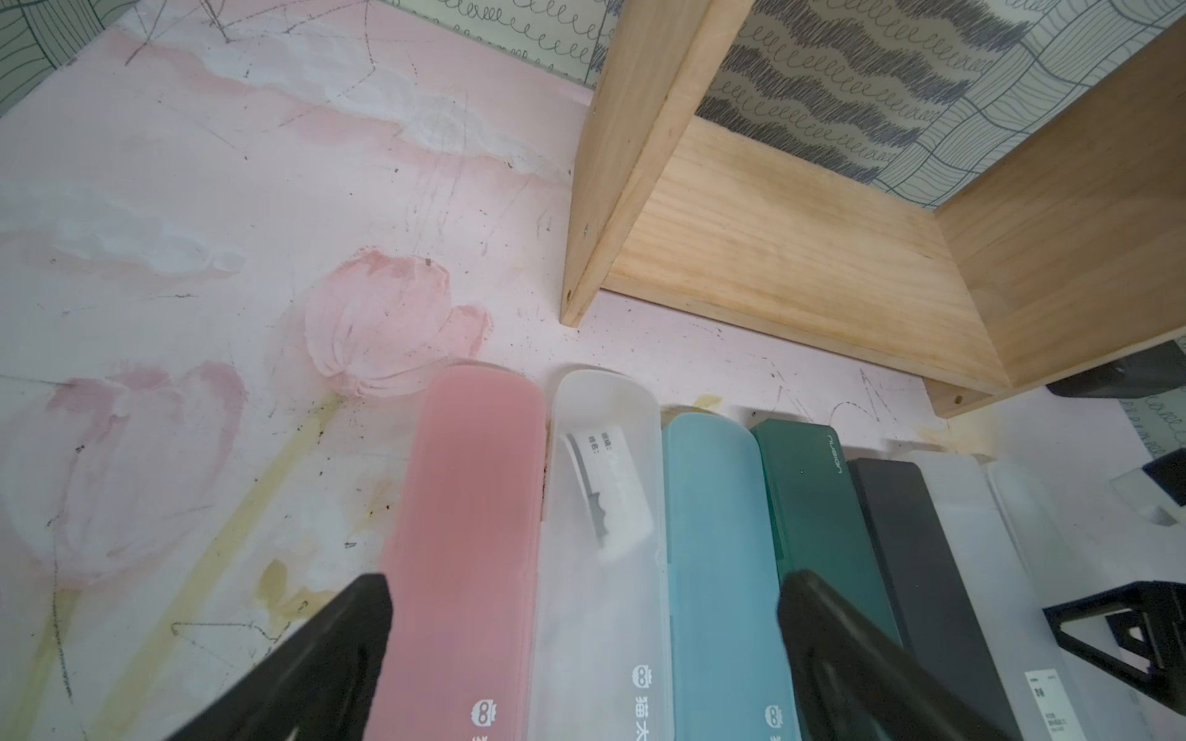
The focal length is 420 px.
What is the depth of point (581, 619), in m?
0.22
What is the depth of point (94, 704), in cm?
16.6
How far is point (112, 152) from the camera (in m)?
0.26
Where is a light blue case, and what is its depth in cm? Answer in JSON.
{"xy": [735, 698], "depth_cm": 22.4}
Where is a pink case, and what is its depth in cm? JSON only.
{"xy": [463, 549], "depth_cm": 21.5}
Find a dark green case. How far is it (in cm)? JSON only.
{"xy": [817, 520], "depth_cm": 28.2}
